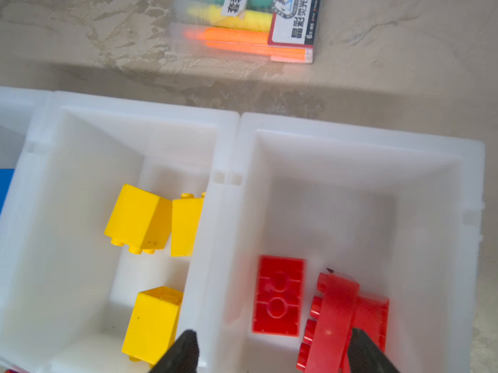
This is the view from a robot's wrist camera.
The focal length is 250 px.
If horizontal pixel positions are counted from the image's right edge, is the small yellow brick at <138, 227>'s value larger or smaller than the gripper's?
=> larger
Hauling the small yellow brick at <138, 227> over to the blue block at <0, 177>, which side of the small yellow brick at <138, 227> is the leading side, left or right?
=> left
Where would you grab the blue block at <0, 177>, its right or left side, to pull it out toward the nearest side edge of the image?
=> left
